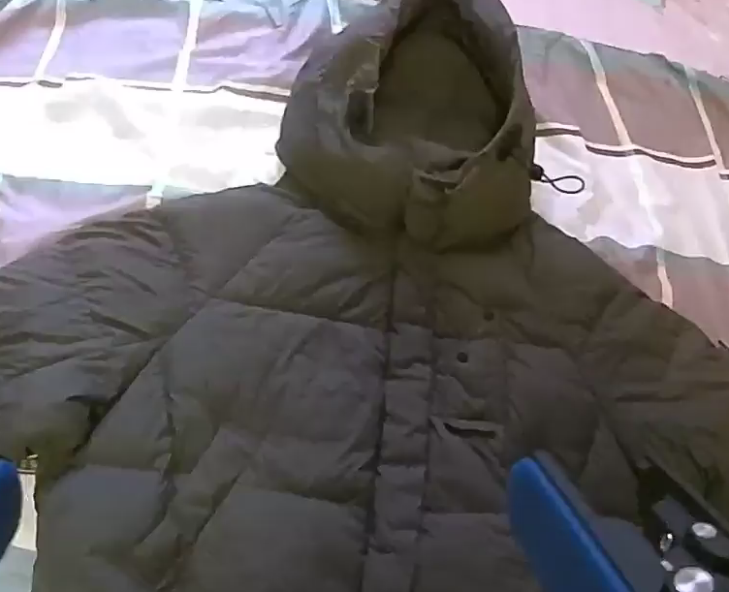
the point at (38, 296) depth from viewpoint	56.5 centimeters
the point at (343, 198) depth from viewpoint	60.1 centimeters
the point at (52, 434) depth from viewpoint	51.1 centimeters
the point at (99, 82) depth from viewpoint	68.2 centimeters
